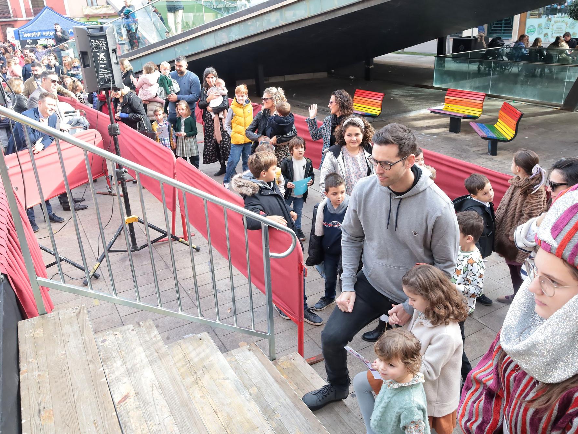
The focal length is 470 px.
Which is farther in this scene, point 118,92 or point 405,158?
point 118,92

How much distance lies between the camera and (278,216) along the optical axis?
3998 mm

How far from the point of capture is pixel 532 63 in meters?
12.5

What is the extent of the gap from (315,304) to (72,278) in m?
2.88

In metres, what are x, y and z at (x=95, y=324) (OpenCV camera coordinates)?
(-1.91, 1.06, 4.67)

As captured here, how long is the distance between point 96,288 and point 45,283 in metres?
2.34

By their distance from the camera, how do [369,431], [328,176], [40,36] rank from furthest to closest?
[40,36] > [328,176] > [369,431]

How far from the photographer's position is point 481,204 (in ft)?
13.8

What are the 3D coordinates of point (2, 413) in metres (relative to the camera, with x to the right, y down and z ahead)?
(-1.27, 0.87, 2.12)

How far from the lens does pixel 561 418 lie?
1.34 m

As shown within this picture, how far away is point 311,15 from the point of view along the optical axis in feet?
38.8

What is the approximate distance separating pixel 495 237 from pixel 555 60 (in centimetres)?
1027

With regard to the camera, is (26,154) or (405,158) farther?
(26,154)

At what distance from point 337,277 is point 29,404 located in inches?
125

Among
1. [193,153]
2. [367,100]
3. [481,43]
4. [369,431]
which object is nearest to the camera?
[369,431]

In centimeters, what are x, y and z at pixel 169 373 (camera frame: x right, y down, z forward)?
(-74, 98, 295)

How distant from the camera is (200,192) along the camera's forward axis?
10.4 feet

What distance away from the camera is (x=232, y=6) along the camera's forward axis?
13.1 metres

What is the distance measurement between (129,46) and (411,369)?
15.7m

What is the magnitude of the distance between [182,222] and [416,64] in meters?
20.2

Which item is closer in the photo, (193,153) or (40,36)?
(193,153)

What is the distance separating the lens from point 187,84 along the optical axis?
370 inches

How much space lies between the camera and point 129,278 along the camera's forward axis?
5.58 meters
